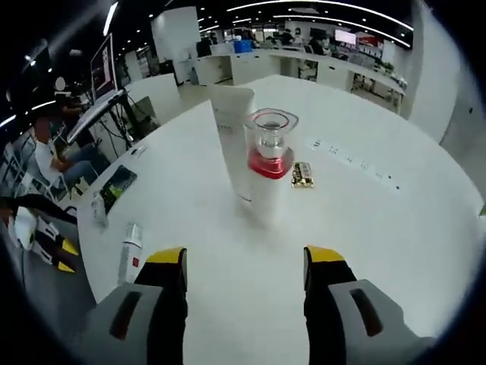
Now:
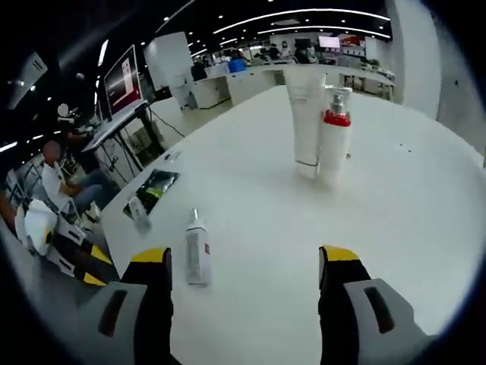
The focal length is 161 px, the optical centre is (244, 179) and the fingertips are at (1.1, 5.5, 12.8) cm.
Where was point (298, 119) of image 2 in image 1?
[227, 149]
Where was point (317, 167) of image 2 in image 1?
[251, 204]
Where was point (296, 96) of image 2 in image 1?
[220, 123]
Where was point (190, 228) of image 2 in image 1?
[126, 241]
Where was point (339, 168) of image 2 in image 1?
[275, 211]
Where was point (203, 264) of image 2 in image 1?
[129, 277]
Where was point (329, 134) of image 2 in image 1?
[256, 179]
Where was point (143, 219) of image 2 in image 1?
[100, 219]
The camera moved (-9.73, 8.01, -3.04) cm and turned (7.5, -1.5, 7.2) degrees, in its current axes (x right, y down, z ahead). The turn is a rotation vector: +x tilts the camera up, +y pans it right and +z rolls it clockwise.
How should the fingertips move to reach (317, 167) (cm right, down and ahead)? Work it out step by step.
Match in image 1: (251, 204)
Lens distortion: small
Corrected for the turn = (251, 204) rotated by (-7.5, 1.5, -7.2) degrees = (260, 225)
Disparity in y = 225 - 167 = 58 px
Pixels from centre = 225 - 179 = 46 px
Depth = (focal length * move down - pixels from centre * move ahead) / disparity = (161 * 8.01 - 46 * (-3.04)) / 58 = (1289.61 - (-139.84)) / 58 = 1429.45 / 58 = 24.6 cm
Right of the camera: about 12.2 cm
Down from the camera: about -2.0 cm
From the fingertips = (right, down, depth) - fingertips = (12.2, -2.0, 24.6) - (1.1, 5.5, 12.8) = (11.1, -7.5, 11.8) cm
Between the fingers? no
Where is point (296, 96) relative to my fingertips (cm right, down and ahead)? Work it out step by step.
Match in image 1: (220, 123)
Lens distortion: too large to triangulate
Depth: about 19.4 cm
Right of the camera: about 7.3 cm
Down from the camera: about -11.5 cm
From the fingertips = (right, down, depth) - fingertips = (7.3, -11.5, 19.4) - (1.1, 5.5, 12.8) = (6.2, -17.0, 6.6) cm
Between the fingers? no
